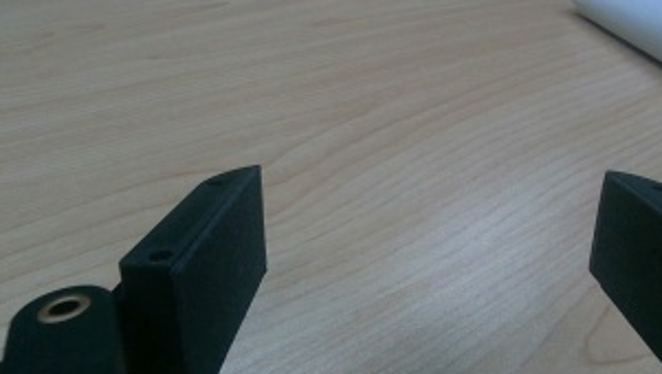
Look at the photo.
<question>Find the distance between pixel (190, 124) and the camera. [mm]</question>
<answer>212 millimetres</answer>
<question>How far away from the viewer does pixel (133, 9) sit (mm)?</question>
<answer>300 millimetres</answer>
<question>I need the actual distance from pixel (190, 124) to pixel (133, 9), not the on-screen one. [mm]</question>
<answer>134 millimetres</answer>
